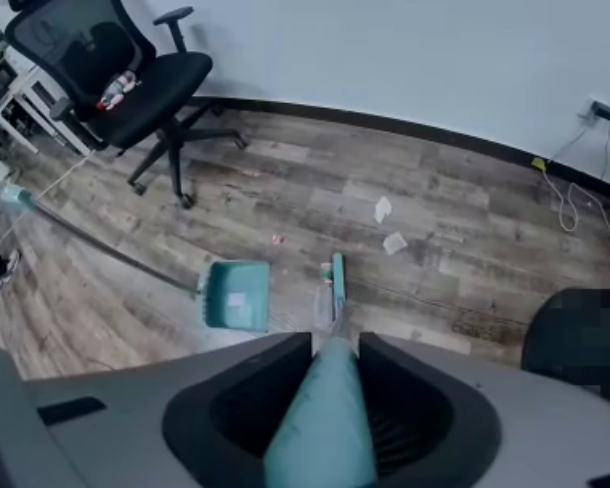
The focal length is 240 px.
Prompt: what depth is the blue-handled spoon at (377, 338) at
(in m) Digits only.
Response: No blue-handled spoon in view

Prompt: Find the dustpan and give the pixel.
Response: (236, 291)

